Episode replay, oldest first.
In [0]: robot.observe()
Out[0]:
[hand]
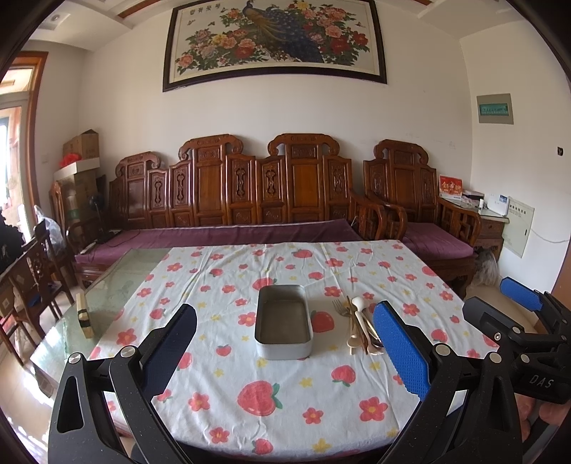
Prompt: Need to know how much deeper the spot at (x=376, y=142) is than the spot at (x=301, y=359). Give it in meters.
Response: about 1.07 m

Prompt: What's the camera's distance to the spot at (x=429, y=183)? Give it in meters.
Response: about 1.51 m

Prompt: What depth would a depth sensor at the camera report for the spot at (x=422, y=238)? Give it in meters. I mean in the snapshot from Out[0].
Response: about 1.18 m

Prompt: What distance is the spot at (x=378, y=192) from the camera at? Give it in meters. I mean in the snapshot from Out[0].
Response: about 1.55 m

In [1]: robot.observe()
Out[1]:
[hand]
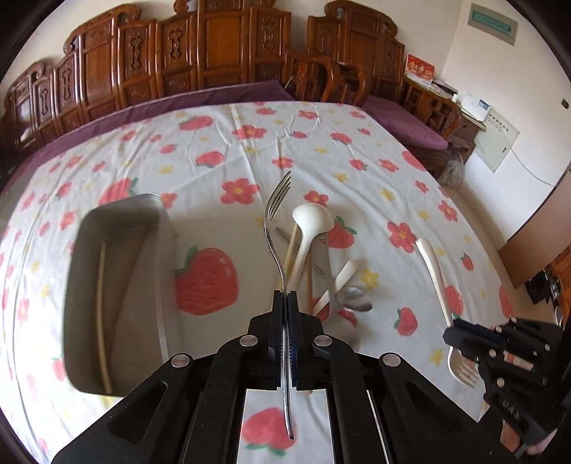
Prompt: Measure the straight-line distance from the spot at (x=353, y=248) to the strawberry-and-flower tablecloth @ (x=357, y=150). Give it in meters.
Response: about 0.25 m

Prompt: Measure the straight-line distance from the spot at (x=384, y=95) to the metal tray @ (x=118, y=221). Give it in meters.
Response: about 1.56 m

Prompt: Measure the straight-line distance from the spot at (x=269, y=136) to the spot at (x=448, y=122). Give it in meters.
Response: about 1.16 m

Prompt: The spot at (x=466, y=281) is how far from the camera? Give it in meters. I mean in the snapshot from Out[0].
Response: about 1.13 m

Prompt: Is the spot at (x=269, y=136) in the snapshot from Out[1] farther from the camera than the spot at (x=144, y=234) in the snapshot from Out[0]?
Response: no

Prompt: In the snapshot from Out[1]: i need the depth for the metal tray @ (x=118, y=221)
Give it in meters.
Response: about 0.22 m

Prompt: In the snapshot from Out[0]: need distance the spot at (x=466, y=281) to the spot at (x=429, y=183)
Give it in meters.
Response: about 0.86 m

